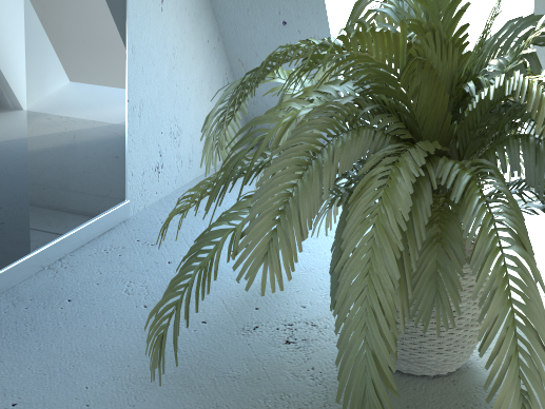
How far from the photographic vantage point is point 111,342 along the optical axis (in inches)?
83.2

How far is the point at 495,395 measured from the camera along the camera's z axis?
1958 mm

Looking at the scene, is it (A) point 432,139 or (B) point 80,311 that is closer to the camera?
(A) point 432,139

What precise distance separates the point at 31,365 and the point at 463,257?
93cm

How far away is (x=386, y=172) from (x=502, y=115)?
302 millimetres

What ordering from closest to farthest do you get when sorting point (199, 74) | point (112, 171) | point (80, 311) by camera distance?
point (80, 311) < point (112, 171) < point (199, 74)

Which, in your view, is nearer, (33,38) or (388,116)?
(388,116)

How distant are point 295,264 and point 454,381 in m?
0.71

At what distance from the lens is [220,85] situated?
11.1 feet

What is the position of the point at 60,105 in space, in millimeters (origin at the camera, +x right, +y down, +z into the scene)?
(-547, -256, 2436)

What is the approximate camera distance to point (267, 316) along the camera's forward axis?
2.27m

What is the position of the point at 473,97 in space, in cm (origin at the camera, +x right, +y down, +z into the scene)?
(41, -22, 190)

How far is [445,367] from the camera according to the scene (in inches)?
78.3

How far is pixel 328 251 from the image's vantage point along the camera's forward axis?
2.70 m

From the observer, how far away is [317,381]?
6.52 feet

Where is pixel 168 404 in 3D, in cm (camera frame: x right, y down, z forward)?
(-21, 39, 188)

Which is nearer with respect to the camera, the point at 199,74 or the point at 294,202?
the point at 294,202

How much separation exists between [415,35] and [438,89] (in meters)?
0.12

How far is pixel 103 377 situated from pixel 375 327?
2.17 ft

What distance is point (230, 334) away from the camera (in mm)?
2172

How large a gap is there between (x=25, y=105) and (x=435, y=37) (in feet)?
3.52

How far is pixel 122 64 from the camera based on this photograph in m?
2.70

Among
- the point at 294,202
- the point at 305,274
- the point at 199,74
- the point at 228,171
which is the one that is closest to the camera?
the point at 294,202
